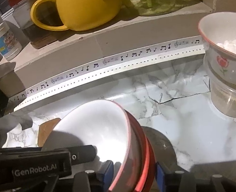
Question: At what distance from the camera does the spot at (133, 99) appear?
Answer: 296 millimetres

Question: Could you tell me how far apart the spot at (133, 99) and the spot at (180, 23) really are?
Answer: 148 millimetres

Question: Give the depth of the spot at (178, 118) relative to the camera.
Answer: 248 millimetres

